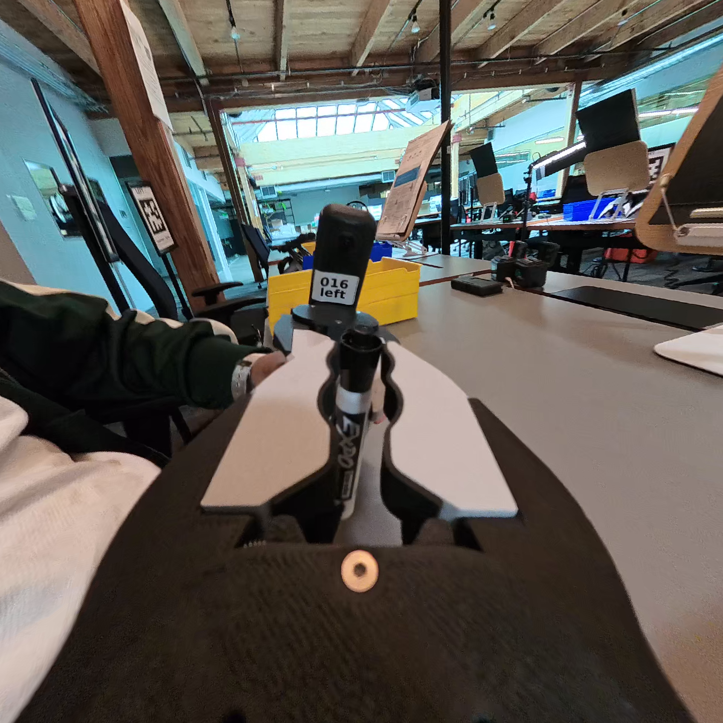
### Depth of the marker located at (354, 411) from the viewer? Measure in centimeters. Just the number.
13.9

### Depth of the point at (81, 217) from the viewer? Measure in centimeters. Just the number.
68.9

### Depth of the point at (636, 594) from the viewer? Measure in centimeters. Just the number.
16.0

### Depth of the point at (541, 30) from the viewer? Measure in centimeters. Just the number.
498.7

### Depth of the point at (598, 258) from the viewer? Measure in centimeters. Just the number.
391.6

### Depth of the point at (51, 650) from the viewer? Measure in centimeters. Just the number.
14.9

